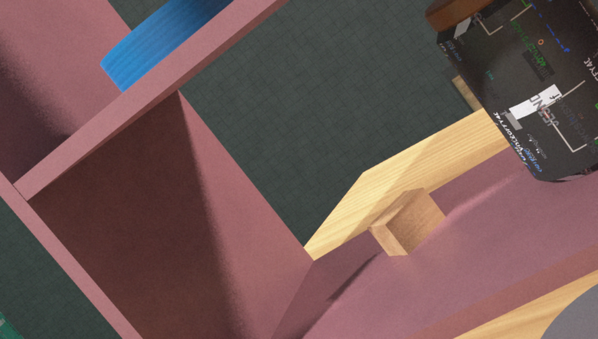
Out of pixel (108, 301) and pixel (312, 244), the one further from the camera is pixel (312, 244).
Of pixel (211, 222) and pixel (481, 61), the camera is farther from pixel (211, 222).
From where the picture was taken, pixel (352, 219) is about 83 cm away.
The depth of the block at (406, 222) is 59 cm.
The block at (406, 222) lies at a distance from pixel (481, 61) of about 15 cm.
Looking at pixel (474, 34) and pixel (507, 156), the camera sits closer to pixel (474, 34).
